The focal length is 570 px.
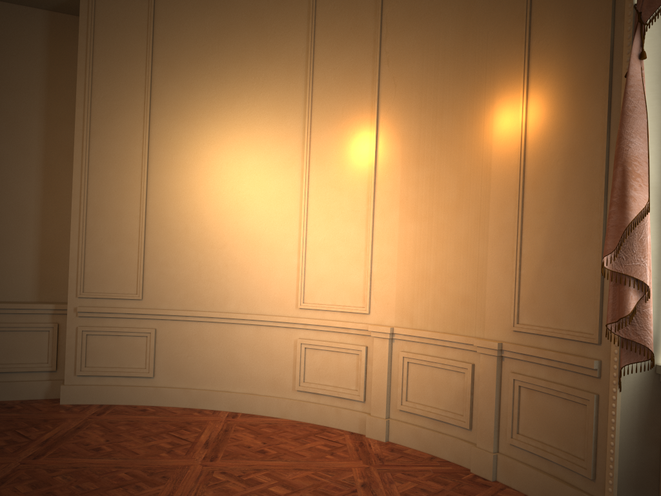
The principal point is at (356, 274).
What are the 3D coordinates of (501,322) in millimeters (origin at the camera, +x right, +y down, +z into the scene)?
(941, 313, 3718)

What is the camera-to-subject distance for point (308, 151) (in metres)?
4.95

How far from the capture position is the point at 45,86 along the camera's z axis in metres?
5.57

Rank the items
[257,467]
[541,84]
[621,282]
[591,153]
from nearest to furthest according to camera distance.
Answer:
1. [621,282]
2. [591,153]
3. [541,84]
4. [257,467]

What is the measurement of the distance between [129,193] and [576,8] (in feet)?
13.1

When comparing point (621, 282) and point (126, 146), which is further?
point (126, 146)

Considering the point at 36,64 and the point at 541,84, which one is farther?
the point at 36,64

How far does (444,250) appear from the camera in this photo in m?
4.16

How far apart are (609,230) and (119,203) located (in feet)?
14.0

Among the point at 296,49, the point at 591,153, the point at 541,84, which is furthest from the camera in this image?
the point at 296,49

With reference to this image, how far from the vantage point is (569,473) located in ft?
10.4

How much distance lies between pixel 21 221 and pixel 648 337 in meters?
5.45

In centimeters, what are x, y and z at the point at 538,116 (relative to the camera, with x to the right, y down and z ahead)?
(111, -97, 352)

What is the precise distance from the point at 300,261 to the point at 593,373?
268 centimetres

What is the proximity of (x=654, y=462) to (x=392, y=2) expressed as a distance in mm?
3739

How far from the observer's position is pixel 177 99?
17.3ft

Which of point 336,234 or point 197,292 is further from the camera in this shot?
point 197,292

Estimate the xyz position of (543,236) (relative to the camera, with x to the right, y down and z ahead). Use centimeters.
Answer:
(112, -23, 344)

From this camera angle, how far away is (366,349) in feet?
15.1

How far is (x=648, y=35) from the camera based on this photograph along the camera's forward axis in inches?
115

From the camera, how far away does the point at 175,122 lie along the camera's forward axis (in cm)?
528

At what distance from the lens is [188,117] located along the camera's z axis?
527 centimetres

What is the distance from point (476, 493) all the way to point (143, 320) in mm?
3380
